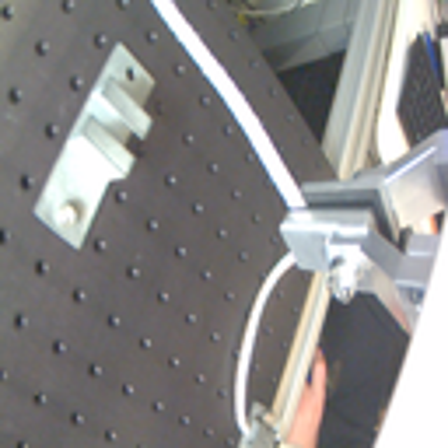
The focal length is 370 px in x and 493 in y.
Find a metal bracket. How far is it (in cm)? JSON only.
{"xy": [96, 155], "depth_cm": 18.6}
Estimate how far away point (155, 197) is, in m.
0.23
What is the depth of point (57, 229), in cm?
19.2
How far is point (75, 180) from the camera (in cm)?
19.7
